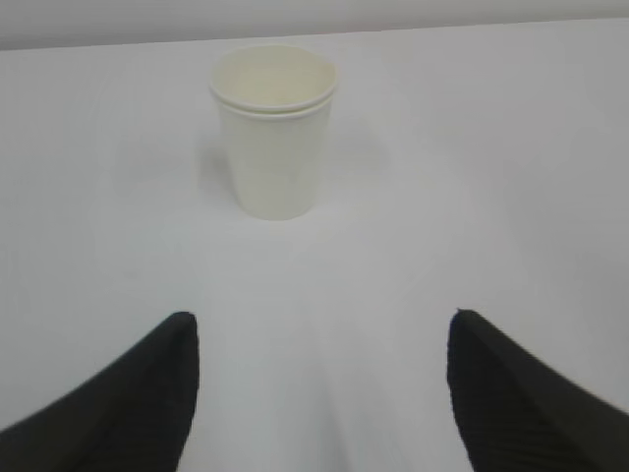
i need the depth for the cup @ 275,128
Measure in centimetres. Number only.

25.0

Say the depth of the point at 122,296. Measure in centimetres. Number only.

26.0

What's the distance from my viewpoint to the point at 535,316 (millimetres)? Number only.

260

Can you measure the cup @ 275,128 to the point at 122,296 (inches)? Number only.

4.8

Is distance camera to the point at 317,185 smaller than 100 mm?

nope

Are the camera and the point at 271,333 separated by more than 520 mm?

nope

